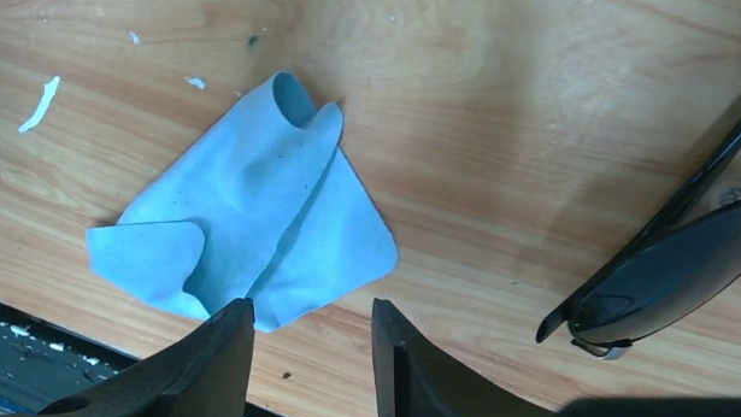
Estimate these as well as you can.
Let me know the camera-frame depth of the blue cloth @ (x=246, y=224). Around 191 millimetres
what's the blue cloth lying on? a wooden surface
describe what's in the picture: A wrist camera view of a black two-fingered gripper over a wooden surface, with a crumpled blue cloth in front of it, dark sunglasses at the right edge and a few small scraps scattered about.
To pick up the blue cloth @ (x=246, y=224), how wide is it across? Around 85 millimetres
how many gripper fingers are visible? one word Two
